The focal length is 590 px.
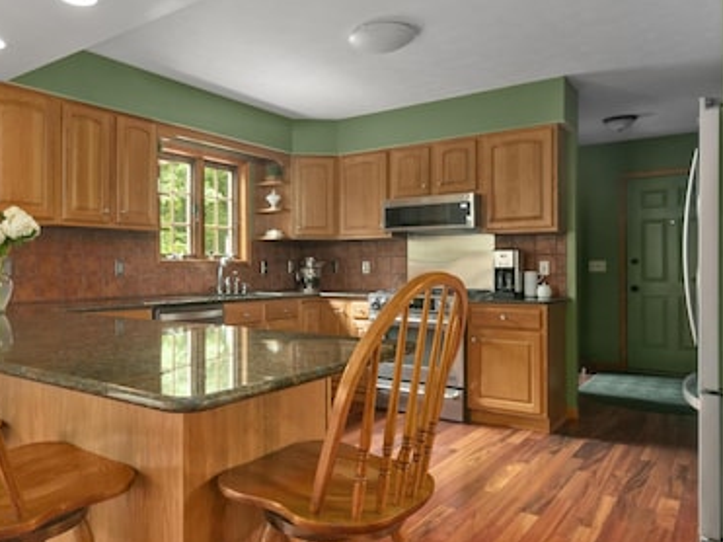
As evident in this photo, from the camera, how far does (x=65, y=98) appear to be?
3434 millimetres

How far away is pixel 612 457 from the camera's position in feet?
12.0

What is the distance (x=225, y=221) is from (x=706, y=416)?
376 cm

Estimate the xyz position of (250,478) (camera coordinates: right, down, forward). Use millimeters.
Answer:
(-256, 474, 1310)

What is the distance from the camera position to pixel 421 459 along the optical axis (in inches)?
53.7

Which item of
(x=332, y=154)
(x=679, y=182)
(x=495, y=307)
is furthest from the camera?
(x=679, y=182)

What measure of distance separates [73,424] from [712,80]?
15.6ft

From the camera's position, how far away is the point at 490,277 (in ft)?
16.1

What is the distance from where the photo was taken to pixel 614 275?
22.0 feet

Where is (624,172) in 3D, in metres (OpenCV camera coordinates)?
(2.68, -1.01, 6.64)

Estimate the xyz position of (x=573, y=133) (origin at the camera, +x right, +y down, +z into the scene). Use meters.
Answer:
(1.55, -1.02, 4.75)

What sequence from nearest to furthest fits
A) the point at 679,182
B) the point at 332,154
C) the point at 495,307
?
1. the point at 495,307
2. the point at 332,154
3. the point at 679,182

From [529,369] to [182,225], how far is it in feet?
9.22

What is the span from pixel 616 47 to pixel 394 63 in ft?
4.35

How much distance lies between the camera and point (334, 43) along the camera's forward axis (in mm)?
3623

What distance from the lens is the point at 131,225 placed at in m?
3.81

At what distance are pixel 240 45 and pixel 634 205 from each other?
15.3ft

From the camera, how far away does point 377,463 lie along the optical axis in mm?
1508

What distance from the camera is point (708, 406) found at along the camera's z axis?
245 centimetres

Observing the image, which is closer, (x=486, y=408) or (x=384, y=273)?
(x=486, y=408)

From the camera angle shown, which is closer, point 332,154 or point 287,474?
point 287,474

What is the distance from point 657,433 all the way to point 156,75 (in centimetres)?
418

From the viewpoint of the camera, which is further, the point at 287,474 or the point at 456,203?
the point at 456,203
